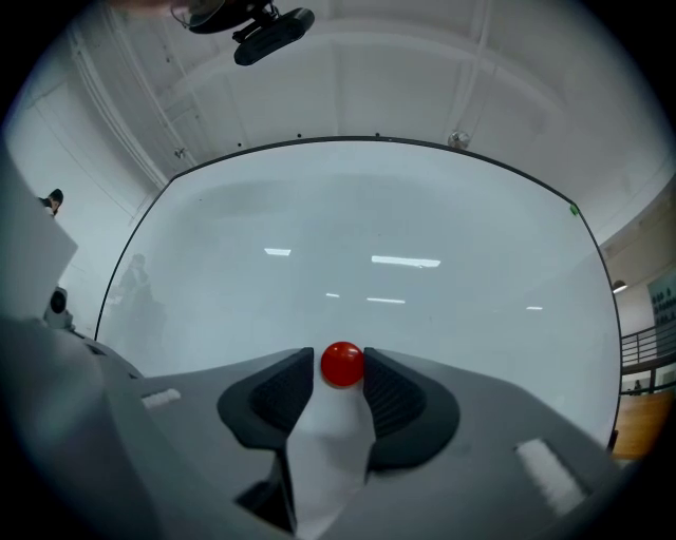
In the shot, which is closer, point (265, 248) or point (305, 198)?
point (265, 248)

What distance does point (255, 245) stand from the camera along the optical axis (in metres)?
0.155

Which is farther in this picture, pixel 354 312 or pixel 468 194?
pixel 468 194

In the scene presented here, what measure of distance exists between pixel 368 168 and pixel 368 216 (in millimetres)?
89

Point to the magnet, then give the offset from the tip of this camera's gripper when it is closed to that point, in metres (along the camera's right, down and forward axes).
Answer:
(340,364), offset (0.008, 0.016, -0.003)

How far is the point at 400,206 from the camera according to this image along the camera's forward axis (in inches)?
6.23

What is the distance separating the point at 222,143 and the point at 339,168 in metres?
3.007

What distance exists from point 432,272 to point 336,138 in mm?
274

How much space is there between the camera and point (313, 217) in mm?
162

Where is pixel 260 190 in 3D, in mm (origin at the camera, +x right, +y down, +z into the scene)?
(-107, -107, 194)

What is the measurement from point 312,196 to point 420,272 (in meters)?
0.142

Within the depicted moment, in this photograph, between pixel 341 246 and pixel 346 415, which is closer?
pixel 346 415

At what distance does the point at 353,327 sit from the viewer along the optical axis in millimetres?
114

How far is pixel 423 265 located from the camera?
12.8 cm

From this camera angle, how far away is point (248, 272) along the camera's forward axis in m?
0.142

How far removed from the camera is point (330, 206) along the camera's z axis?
16.6cm

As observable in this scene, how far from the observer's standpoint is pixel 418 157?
19.7cm

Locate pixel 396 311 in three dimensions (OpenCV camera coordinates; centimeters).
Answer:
(4.4, 3.3, 11.5)

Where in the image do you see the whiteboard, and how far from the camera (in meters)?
[371, 233], 0.146 meters
